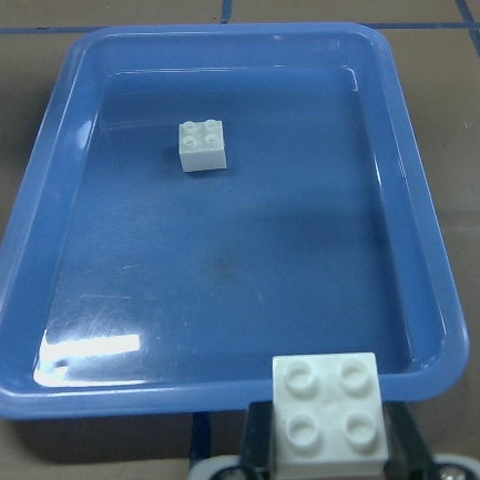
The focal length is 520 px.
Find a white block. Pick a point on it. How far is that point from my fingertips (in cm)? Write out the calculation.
Where the fingertips would meet: pixel (328, 434), depth ≈ 16.0 cm
White block: pixel (328, 420), depth ≈ 14.8 cm
Forward = object depth - fingertip depth = 14.8 - 16.0 = -1.2 cm
Right of the fingertips ≈ -0.1 cm
Down from the fingertips ≈ -0.8 cm
Straight-line distance = sqrt(forward^2 + right^2 + down^2) = sqrt((-1.2)^2 + (-0.1)^2 + (-0.8)^2) = 1.4 cm
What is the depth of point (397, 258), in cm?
33.2
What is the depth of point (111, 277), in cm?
32.8
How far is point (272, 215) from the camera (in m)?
0.359
